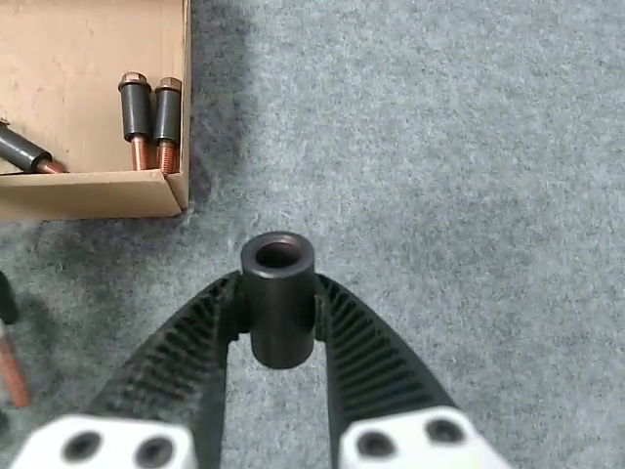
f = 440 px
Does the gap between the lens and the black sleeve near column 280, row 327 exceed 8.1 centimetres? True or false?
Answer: True
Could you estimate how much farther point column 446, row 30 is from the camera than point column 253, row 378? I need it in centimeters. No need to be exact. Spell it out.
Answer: Seven centimetres
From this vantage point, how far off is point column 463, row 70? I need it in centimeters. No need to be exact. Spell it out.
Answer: Thirty-three centimetres
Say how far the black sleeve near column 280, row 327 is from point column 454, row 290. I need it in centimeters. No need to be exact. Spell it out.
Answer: Twenty centimetres
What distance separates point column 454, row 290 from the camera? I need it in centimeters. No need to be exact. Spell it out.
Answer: Twenty-nine centimetres
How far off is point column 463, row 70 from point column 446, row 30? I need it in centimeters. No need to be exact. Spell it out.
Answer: Four centimetres
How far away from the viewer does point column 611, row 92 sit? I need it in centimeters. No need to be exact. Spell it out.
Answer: Thirty-four centimetres
